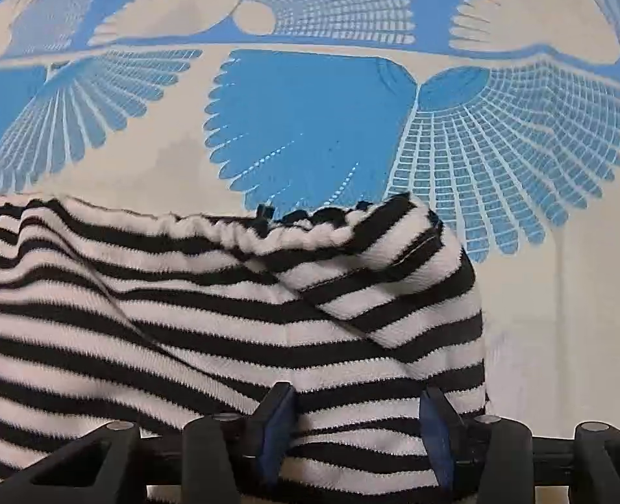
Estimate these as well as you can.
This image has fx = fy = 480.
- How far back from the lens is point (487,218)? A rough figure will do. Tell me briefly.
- Maybe 22 cm.
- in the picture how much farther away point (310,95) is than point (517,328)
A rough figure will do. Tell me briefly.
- Something like 9 cm.
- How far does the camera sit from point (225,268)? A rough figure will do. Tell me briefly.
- Maybe 17 cm.
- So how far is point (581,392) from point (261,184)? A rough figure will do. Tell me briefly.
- They're about 18 cm apart.
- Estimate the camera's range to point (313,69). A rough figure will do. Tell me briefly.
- Looks like 30 cm.
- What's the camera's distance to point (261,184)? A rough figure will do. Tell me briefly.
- Close to 25 cm.
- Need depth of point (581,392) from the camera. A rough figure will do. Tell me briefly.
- Estimated at 17 cm.
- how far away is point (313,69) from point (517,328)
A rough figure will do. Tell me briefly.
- Roughly 20 cm in a straight line.
